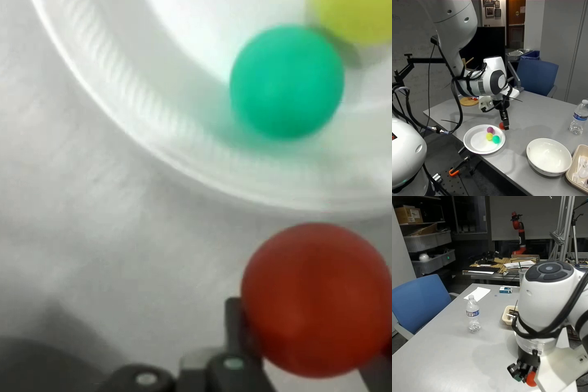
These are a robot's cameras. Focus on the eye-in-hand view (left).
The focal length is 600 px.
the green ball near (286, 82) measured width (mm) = 39
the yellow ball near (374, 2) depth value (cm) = 18.7
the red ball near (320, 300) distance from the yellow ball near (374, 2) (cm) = 10.4
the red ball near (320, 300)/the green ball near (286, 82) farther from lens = green ball
